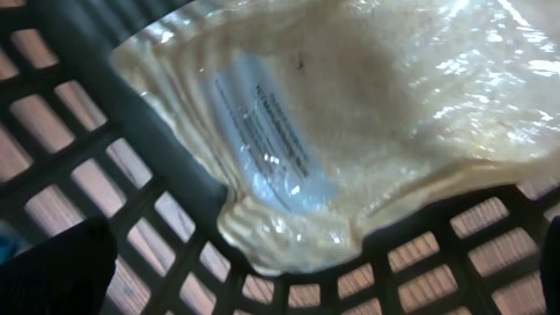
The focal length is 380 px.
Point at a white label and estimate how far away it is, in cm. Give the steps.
Location: (284, 174)
Edge pixels: (224, 69), (306, 212)
Span in pixels = sqrt((306 - 224)**2 + (212 - 69)**2) = 165 px
True span ~ 7.7 cm
Depth = focal length * true span / span in pixels = 380 * 7.7 / 165 = 17.7 cm
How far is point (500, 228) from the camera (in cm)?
16.5
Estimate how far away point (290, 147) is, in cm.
17.2
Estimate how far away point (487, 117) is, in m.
0.162
